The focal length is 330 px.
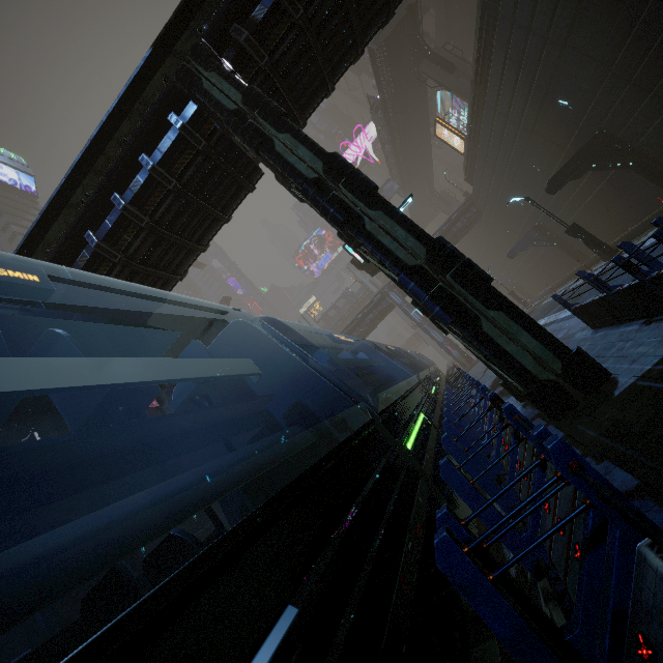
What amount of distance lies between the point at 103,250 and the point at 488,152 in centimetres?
2792

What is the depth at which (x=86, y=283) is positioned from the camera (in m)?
9.70

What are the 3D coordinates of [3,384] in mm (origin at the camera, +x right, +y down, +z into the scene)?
(-1612, 262, 1630)

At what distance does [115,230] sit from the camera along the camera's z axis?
371 inches

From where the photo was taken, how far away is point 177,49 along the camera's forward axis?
8.53 meters

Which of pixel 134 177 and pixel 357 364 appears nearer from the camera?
pixel 357 364

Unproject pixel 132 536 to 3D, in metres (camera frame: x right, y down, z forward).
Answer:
(-0.90, 0.92, 1.50)

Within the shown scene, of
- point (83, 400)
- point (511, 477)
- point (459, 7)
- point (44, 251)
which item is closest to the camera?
point (83, 400)

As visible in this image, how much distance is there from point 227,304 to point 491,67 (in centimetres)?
4508

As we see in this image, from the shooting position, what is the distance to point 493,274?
49.9 m

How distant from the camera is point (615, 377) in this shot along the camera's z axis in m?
5.27

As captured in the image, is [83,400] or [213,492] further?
[83,400]

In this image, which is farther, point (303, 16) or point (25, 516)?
point (303, 16)

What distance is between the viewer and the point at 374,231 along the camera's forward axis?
21.9 ft

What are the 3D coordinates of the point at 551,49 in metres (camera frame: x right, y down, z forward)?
(10.29, -13.20, 15.50)

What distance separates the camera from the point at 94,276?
9.65 meters

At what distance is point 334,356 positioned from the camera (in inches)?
336

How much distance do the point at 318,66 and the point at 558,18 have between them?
12564 mm

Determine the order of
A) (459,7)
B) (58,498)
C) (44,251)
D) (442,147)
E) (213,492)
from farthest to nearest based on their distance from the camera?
(442,147)
(459,7)
(44,251)
(58,498)
(213,492)

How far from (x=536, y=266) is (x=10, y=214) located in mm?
83358

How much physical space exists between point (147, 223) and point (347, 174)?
6.03 m

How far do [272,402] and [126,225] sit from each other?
25.4ft

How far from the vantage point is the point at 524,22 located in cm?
1544
